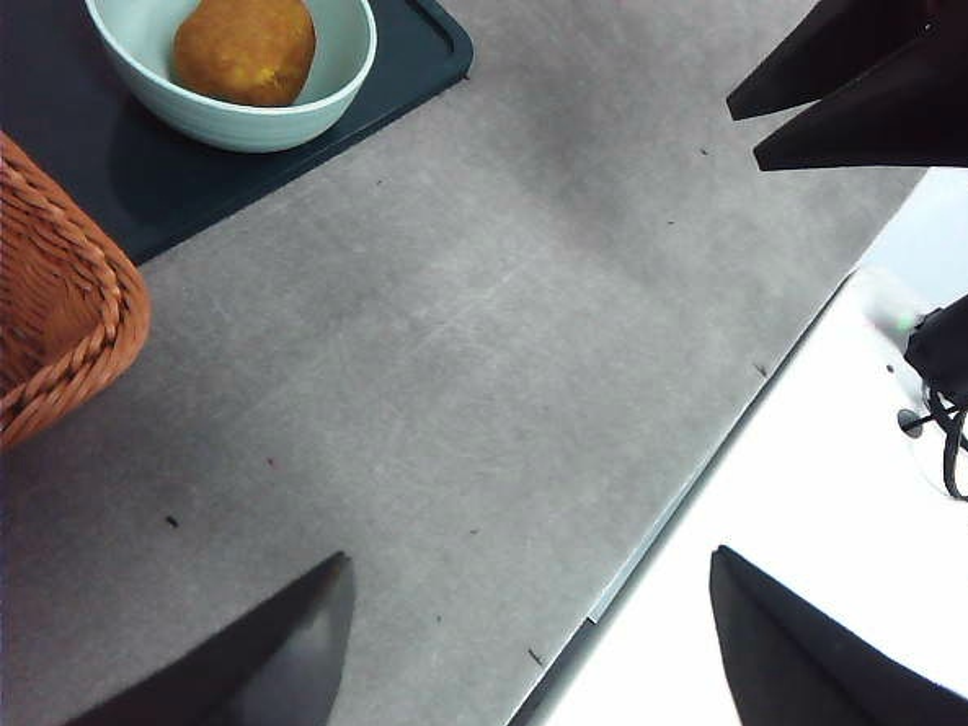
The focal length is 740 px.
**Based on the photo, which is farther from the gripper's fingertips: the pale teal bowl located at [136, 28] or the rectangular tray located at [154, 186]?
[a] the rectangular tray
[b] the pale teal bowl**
b

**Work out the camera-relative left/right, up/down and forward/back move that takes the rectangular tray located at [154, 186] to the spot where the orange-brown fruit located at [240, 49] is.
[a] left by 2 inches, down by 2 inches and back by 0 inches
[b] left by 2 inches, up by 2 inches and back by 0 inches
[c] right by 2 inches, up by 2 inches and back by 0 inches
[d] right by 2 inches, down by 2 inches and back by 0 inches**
c

